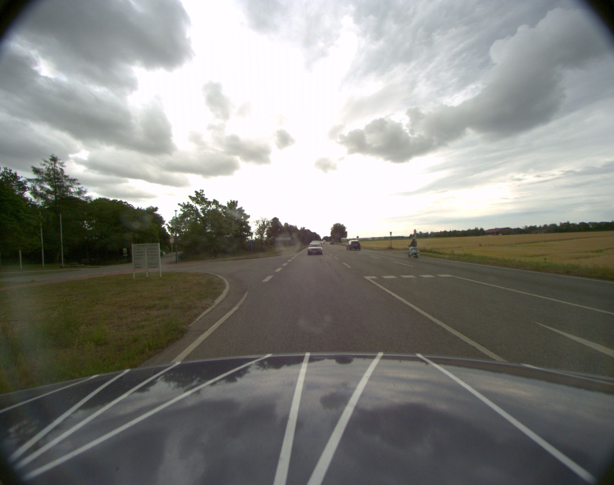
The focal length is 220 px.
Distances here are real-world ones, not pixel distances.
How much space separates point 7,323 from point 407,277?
11900 millimetres

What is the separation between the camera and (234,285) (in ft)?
29.4

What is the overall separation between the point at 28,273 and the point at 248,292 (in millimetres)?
29048

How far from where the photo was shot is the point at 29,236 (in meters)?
20.5

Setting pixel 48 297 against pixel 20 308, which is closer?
pixel 20 308

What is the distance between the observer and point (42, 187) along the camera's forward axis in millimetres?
28595

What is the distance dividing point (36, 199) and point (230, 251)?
25628 millimetres

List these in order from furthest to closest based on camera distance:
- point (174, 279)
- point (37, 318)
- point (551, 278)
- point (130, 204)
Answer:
point (130, 204) > point (174, 279) > point (551, 278) > point (37, 318)

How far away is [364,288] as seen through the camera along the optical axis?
24.7ft

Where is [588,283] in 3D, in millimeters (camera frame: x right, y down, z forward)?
(9685, 1322, 7441)

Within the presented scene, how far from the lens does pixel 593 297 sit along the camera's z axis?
5.78 m

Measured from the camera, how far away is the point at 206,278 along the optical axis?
34.6 ft

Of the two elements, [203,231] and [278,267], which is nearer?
[278,267]

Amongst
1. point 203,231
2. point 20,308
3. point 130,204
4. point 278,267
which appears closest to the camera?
point 20,308

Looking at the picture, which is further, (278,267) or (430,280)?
(278,267)

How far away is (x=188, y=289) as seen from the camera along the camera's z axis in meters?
8.10

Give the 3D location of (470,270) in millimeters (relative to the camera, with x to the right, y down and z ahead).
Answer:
(8223, 1306, 10952)

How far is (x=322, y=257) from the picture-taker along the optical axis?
69.9ft

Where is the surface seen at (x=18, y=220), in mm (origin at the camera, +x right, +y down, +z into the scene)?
(-26884, -2304, 19987)

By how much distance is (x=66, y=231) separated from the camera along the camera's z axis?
3168 centimetres

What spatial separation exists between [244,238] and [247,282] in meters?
34.9

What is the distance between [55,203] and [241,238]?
25.6 metres

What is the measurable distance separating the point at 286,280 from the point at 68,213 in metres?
38.9
